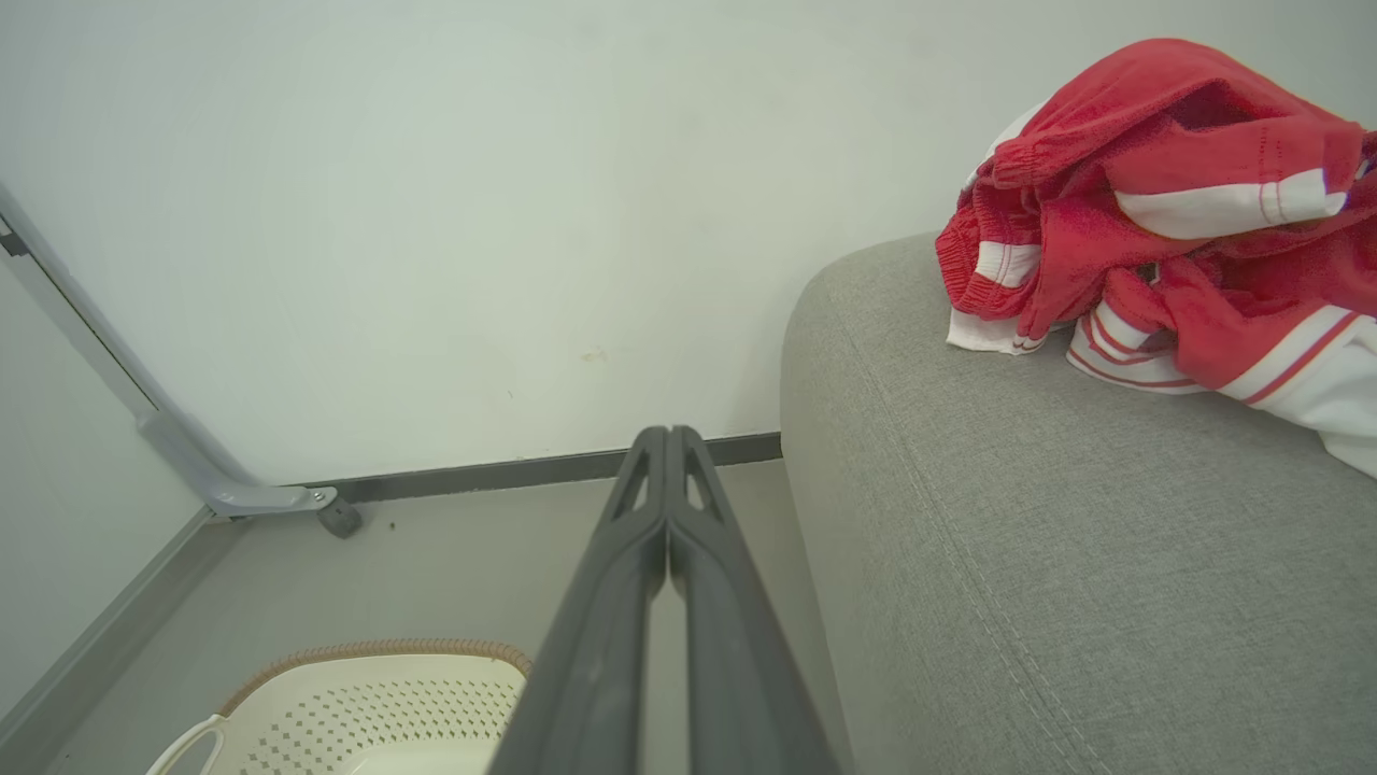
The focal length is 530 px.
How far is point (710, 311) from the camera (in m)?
0.641
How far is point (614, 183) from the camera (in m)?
0.554
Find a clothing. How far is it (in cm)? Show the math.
Location: (1164, 224)
Opposite edges: (1146, 390), (1247, 69)
Span in pixels = √((1247 - 1146)² + (390 - 69)²) = 337 px
Actual span ≈ 14.1 cm
Distance from the camera = focal length · actual span / span in pixels = 530 · 14.1 / 337 = 22.2 cm
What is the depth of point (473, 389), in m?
0.721
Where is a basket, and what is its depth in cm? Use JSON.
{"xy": [380, 706], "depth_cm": 50.0}
